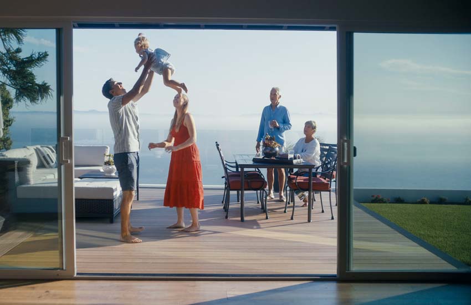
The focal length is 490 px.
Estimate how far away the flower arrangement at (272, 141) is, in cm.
678.1
